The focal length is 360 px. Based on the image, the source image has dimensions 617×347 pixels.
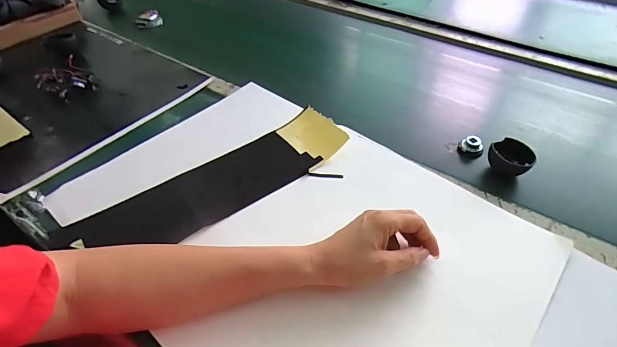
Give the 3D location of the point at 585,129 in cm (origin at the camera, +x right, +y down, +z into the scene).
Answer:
(45.9, -7.2, 56.6)

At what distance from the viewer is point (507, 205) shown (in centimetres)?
45.2

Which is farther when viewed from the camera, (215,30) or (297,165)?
(215,30)

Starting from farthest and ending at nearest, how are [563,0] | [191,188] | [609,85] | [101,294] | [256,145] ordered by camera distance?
[563,0] > [609,85] > [256,145] > [191,188] > [101,294]

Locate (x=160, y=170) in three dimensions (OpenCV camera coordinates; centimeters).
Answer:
(-25.3, -0.4, 62.3)

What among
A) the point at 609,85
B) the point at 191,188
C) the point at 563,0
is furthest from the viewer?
the point at 563,0

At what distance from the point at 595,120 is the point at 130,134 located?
0.782 m

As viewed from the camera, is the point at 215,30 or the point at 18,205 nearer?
the point at 18,205

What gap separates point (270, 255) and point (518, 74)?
632 millimetres

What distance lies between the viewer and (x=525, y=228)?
423 mm

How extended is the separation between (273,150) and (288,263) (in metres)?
0.233

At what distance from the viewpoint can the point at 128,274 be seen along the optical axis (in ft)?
1.129

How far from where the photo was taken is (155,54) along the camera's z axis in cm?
79.1

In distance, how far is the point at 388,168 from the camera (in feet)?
1.635

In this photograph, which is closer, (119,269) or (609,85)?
(119,269)

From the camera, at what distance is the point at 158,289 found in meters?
0.343

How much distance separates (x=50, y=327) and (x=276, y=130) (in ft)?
1.189

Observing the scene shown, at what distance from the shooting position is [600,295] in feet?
1.167

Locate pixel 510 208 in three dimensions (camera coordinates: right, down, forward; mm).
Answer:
(263, 46, 450)

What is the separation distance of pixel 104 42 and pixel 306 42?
1.540ft

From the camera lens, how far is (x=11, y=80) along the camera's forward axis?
72.9 centimetres

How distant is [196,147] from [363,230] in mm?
370

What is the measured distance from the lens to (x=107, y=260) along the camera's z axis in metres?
0.349
